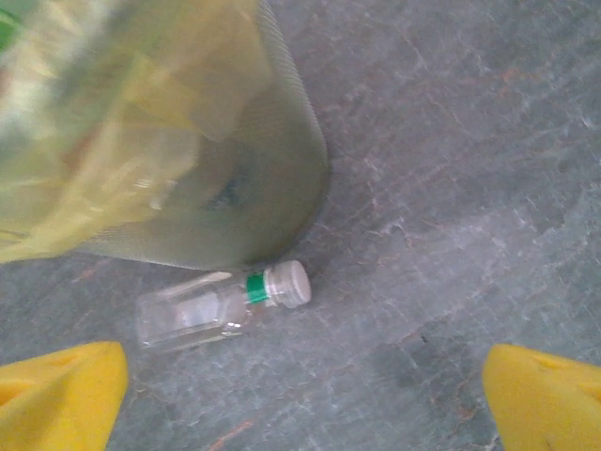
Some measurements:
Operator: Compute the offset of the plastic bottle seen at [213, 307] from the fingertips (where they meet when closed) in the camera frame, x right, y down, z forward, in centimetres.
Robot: (-8.1, 4.0, 23.2)
